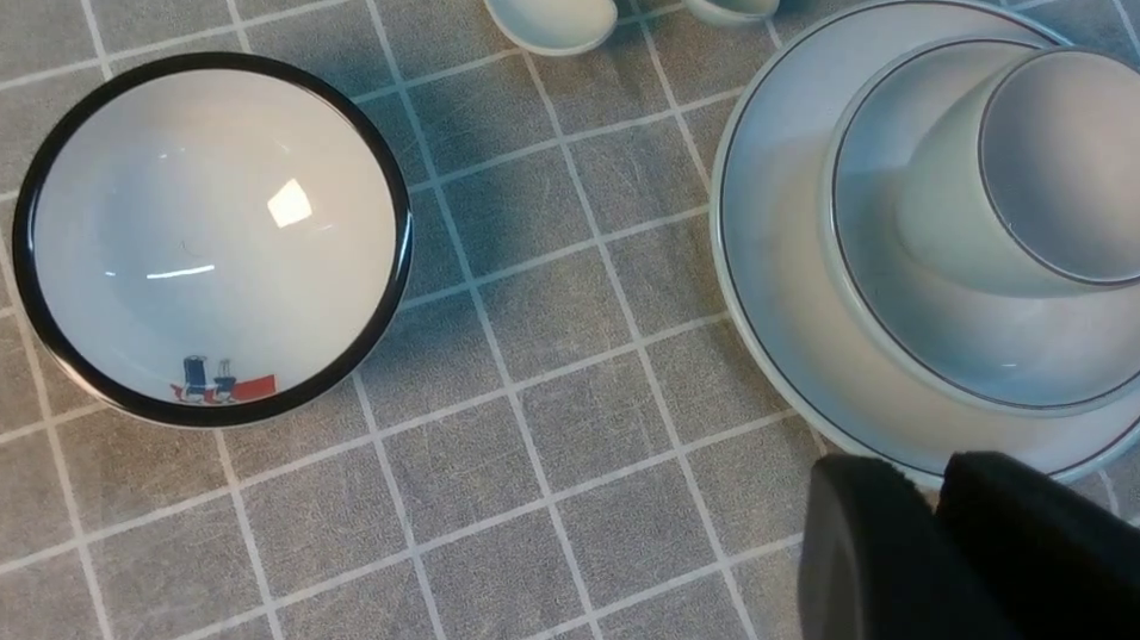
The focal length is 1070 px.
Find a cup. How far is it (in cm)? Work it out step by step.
Location: (1045, 206)
Opposite edges: (1046, 50), (1046, 296)
Apparent span = 296 - 50 = 246 px
Physical span ≈ 7.5 cm
Depth = focal length · physical span / apparent span = 1070 · 7.5 / 246 = 32.6 cm
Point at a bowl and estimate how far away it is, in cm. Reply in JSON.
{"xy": [212, 216], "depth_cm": 34.7}
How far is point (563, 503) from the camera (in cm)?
36.3
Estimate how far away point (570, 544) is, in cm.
36.0
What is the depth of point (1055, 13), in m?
0.433
